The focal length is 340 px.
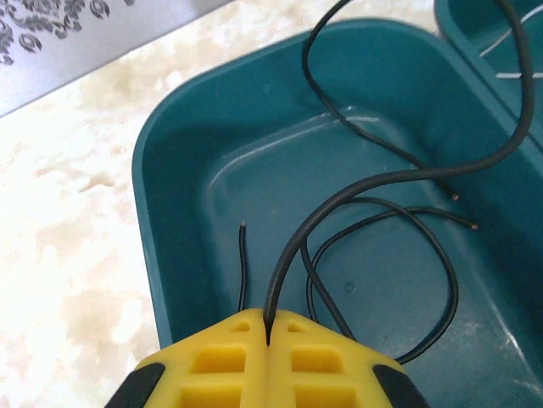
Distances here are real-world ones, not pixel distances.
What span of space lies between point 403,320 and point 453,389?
1.44 inches

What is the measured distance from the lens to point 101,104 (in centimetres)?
27.4

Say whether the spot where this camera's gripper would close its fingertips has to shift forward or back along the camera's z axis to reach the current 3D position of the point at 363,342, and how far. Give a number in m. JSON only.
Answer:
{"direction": "forward", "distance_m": 0.078}

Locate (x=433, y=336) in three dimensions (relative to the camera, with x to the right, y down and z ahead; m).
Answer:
(0.084, 0.065, 0.167)

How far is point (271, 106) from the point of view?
205 millimetres

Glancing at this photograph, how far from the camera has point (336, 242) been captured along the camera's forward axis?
0.637 ft

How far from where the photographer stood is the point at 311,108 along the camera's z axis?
21.4 centimetres

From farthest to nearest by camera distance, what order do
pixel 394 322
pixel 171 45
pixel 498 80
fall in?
pixel 171 45
pixel 394 322
pixel 498 80

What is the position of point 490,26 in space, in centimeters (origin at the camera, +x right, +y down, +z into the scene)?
(14.8, -11.8, 21.6)

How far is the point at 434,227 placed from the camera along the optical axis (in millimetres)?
186

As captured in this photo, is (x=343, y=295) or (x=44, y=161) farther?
(x=44, y=161)

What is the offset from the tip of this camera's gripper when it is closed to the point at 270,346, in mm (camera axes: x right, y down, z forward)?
(0, -4, -22)

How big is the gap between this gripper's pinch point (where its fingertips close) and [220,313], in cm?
9.3

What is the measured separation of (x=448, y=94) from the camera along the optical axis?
161 mm

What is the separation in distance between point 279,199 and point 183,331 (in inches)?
3.96

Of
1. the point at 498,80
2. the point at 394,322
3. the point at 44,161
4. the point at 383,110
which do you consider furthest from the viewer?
the point at 44,161

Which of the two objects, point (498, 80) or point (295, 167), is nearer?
point (498, 80)

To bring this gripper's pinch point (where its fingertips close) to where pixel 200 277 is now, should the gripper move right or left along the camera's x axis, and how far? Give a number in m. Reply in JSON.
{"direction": "left", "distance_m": 0.035}

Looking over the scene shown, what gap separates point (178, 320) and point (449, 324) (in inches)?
5.16

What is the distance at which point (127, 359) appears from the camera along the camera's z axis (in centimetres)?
19.4

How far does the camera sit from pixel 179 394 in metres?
0.057

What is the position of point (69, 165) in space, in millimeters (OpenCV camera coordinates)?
(-152, -32, 256)

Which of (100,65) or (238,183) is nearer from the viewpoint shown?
(238,183)

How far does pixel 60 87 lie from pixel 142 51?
0.080 metres

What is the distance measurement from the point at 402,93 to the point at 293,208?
9.2 cm

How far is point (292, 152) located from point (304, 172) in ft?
0.054

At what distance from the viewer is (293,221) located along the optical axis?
20.3cm
